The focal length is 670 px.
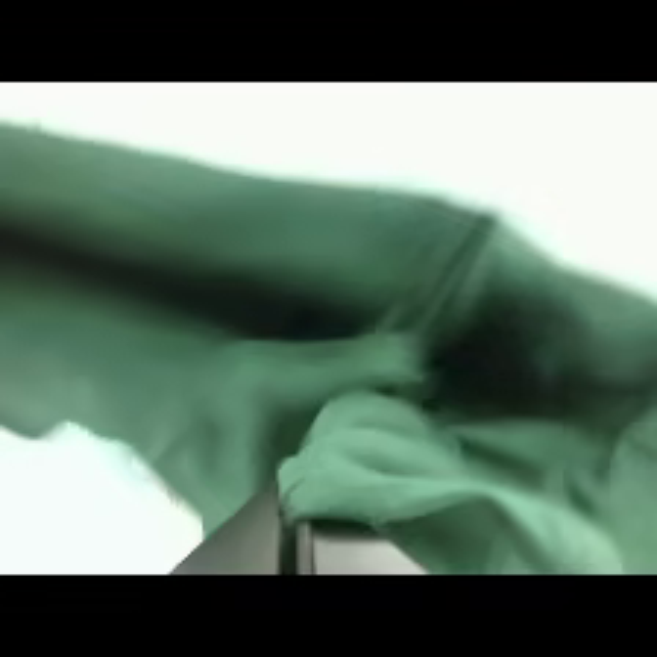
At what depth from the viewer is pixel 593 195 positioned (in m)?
0.366

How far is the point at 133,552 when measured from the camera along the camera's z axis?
0.582m

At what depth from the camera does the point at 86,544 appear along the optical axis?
61.8 cm

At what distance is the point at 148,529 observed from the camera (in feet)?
1.890

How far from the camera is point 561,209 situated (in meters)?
0.374

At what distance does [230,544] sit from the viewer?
0.144m

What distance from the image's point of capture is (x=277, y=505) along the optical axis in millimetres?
170

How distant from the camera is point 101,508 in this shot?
2.021ft
